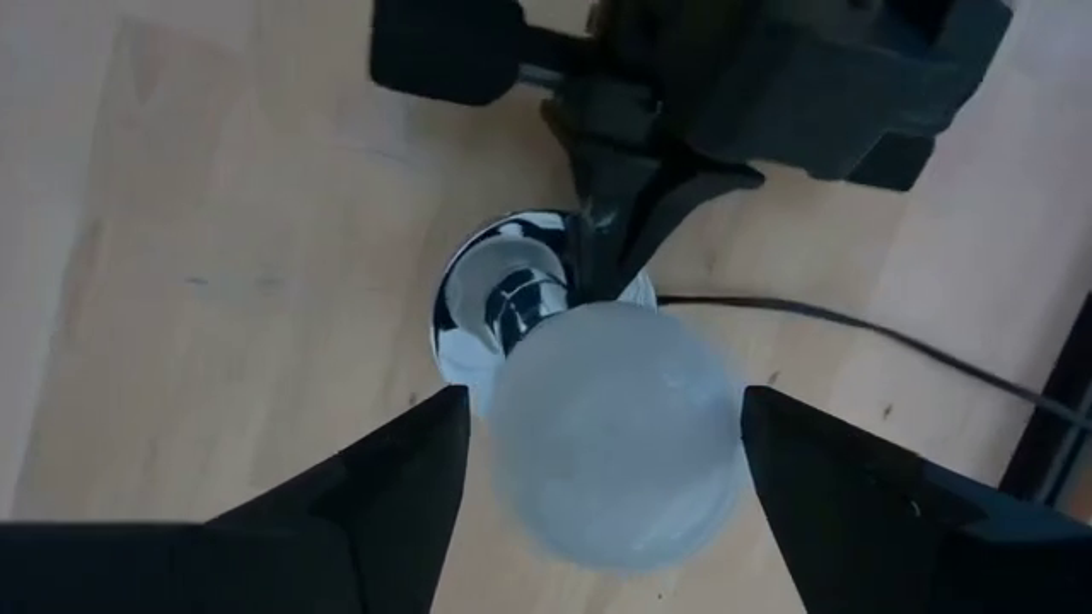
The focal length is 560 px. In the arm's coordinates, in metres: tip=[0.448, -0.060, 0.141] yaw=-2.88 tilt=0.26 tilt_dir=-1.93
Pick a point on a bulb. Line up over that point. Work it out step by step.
Bulb: at (618, 434)
Spot straight below the gripper: (603, 404)
Error right in the image ≈ 0.003 m
Error up in the image ≈ -0.006 m
Image right, in the arm's axes = (cos(yaw), sin(yaw)) = (cos(-2.88), sin(-2.88)) = (-0.966, -0.259)
Image up, in the arm's axes = (-sin(yaw), cos(yaw)) = (0.259, -0.966)
Move = error right × image right + error up × image up = 0.003 × (-0.966, -0.259) + (-0.006) × (0.259, -0.966) = (-0.004, 0.005) m
New position = tip + move = (0.448, -0.060) + (-0.004, 0.005) = (0.444, -0.055) m
Distance to move = √((-0.004)² + 0.005²) = 0.006 m
Lined up before the move (within 0.02 m)? 0.006 < 0.02, so yes
